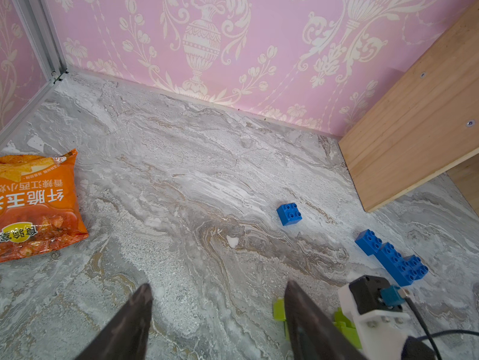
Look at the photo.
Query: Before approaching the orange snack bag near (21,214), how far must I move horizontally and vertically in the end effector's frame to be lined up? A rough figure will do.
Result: Left: 23 cm, then down: 6 cm
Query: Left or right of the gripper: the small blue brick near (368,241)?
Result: Right
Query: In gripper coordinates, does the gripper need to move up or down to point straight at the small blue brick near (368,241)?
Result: Down
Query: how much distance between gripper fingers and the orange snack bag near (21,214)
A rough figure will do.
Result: 27 cm
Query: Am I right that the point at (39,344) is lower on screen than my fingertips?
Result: Yes
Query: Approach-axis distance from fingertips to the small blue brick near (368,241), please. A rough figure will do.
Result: 22 cm
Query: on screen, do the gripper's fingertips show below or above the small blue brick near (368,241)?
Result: Below
